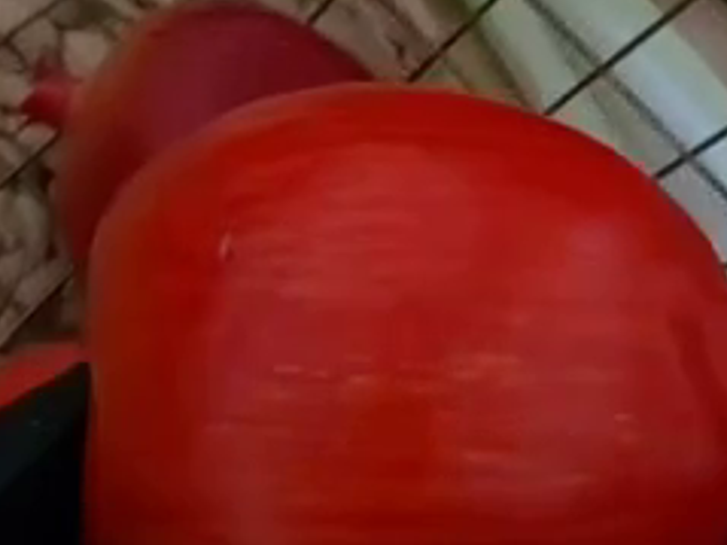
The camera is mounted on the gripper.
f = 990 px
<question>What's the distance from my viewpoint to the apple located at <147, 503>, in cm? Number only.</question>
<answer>9.0</answer>
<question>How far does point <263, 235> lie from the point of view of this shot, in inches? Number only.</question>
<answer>3.6</answer>
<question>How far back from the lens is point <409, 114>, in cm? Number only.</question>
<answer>10.1</answer>
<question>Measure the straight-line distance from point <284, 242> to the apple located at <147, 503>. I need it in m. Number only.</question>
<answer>0.027</answer>
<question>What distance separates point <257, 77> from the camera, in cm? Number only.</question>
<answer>20.2</answer>
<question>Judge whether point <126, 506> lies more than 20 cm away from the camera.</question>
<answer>no</answer>
